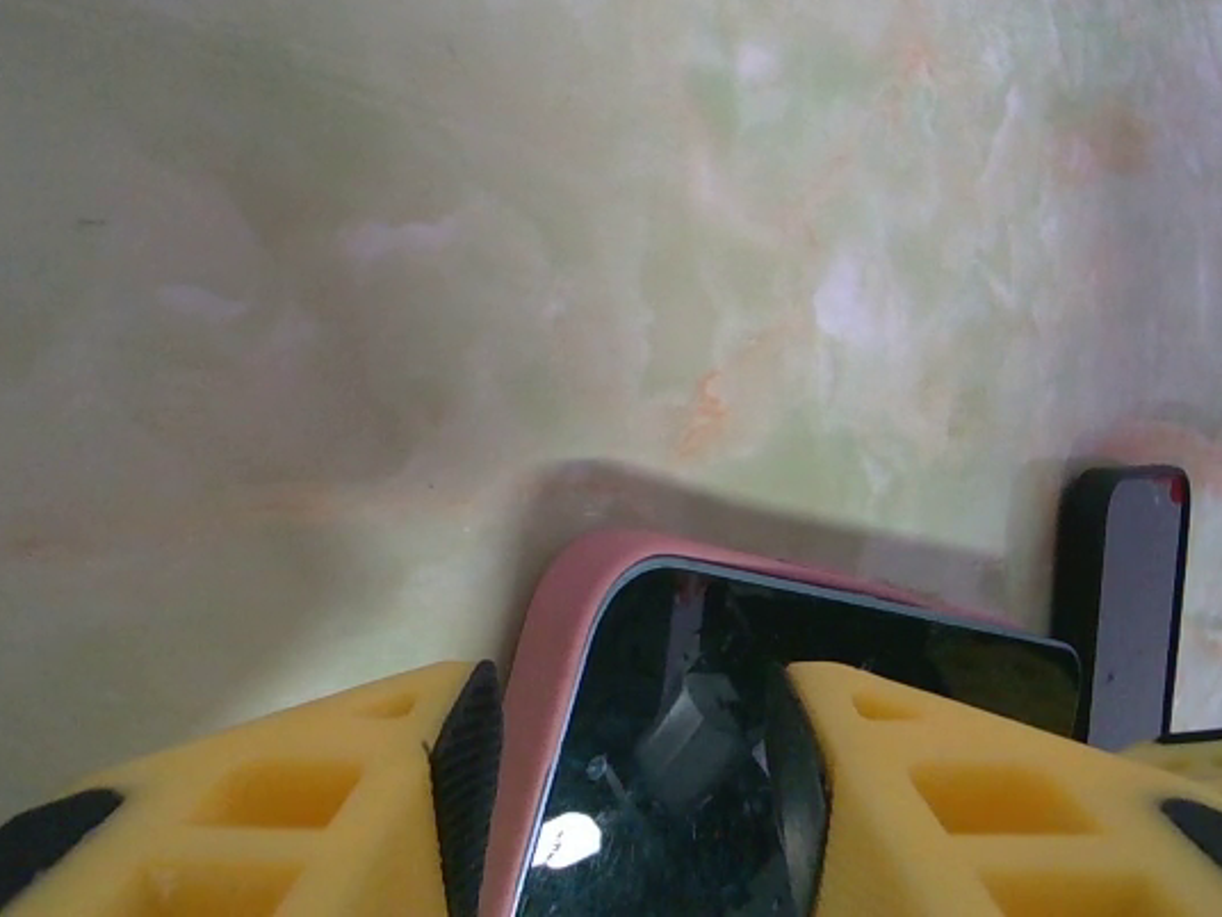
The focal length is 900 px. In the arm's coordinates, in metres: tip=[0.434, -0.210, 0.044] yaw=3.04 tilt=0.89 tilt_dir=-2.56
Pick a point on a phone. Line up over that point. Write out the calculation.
Phone: at (637, 801)
Spot straight below the gripper: (483, 598)
Gap right in the picture ≈ 0.017 m
Gap up in the picture ≈ -0.028 m
Picture right, in the arm's axes = (cos(yaw), sin(yaw)) = (cos(3.04), sin(3.04)) = (-0.995, 0.101)
Picture up, in the arm's axes = (-sin(yaw), cos(yaw)) = (-0.101, -0.995)
Move = gap right × picture right + gap up × picture up = 0.017 × (-0.995, 0.101) + (-0.028) × (-0.101, -0.995) = (-0.014, 0.030) m
Goal = tip + move = (0.434, -0.210) + (-0.014, 0.030) = (0.420, -0.180) m
Length of the move = √((-0.014)² + 0.030²) = 0.033 m
Lined up before moving (within 0.02 m)? 0.033 ≥ 0.02, so no
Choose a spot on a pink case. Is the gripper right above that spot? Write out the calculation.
Pink case: at (566, 607)
Spot straight below the gripper: (483, 598)
Gap right in the picture ≈ 0.006 m
Gap up in the picture ≈ 0.000 m
Picture right, in the arm's axes = (cos(yaw), sin(yaw)) = (cos(3.04), sin(3.04)) = (-0.995, 0.101)
Picture up, in the arm's axes = (-sin(yaw), cos(yaw)) = (-0.101, -0.995)
Move = gap right × picture right + gap up × picture up = 0.006 × (-0.995, 0.101) + 0.000 × (-0.101, -0.995) = (-0.006, 0.001) m
Goal = tip + move = (0.434, -0.210) + (-0.006, 0.001) = (0.428, -0.209) m
Length of the move = √((-0.006)² + 0.001²) = 0.006 m
Lined up (within 0.02 m)? 0.006 < 0.02, so yes
